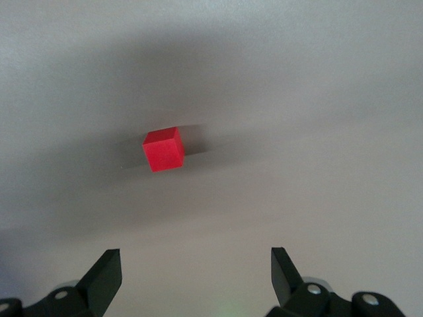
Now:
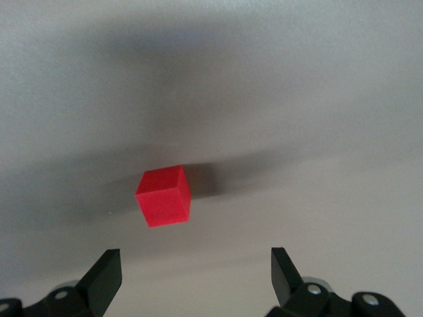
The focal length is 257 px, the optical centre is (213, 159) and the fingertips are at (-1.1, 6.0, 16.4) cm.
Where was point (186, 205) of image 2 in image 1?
[180, 154]
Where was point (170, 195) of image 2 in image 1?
[168, 144]
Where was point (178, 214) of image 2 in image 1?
[175, 161]
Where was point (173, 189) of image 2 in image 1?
[170, 140]
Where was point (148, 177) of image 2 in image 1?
[151, 135]
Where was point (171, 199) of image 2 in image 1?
[169, 147]
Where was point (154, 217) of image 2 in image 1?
[156, 163]
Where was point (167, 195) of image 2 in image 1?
[166, 144]
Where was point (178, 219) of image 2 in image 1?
[175, 165]
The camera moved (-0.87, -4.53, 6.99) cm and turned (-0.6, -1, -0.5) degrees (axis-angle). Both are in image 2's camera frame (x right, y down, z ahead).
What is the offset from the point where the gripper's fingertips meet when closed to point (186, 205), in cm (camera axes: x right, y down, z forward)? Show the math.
Match in image 1: (180, 154)
Lens distortion: small
Without the rotation = (180, 154) rotated by (0.6, 1, 0.5) degrees = (185, 151)
Parallax in y = 151 - 205 = -54 px
Pixels from centre = 151 - 159 = -8 px
Depth = (focal length × move down - pixels from centre × move ahead) / parallax = (257 × (-4.53) - (-8) × 6.99) / (-54) = (-1164.21 - (-55.92)) / (-54) = -1108.29 / (-54) = 20.5 cm
Right of the camera = (x - centre x) × depth / focal length = (186 - 213) × 20.5 / 257 = -2.2 cm
Down from the camera = (y - centre y) × depth / focal length = (205 - 159) × 20.5 / 257 = 3.7 cm
Offset = (right, down, depth) - fingertips = (-2.2, 3.7, 20.5) - (-1.1, 6.0, 16.4) = (-1.1, -2.3, 4.1) cm
Is that point where the fingertips would close? no
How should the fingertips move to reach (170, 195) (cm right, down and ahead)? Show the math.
Match in image 1: (168, 144)
Lens distortion: small
Without the rotation = (168, 144) rotated by (0.6, 1, 0.5) degrees = (173, 141)
Parallax in y = 141 - 195 = -54 px
Pixels from centre = 141 - 159 = -18 px
Depth = (focal length × move down - pixels from centre × move ahead) / parallax = (257 × (-4.53) - (-18) × 6.99) / (-54) = (-1164.21 - (-125.82)) / (-54) = -1038.39 / (-54) = 19.2 cm
Right of the camera = (x - centre x) × depth / focal length = (170 - 213) × 19.2 / 257 = -3.2 cm
Down from the camera = (y - centre y) × depth / focal length = (195 - 159) × 19.2 / 257 = 2.7 cm
Offset = (right, down, depth) - fingertips = (-3.2, 2.7, 19.2) - (-1.1, 6.0, 16.4) = (-2.1, -3.3, 2.8) cm
Is that point where the fingertips would close? no
